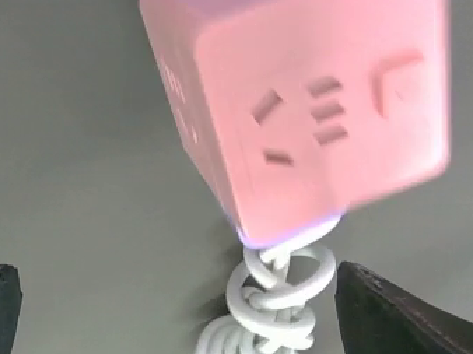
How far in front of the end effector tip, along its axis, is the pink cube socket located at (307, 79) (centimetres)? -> about 2.4 centimetres
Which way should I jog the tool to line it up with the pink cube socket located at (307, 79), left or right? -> right
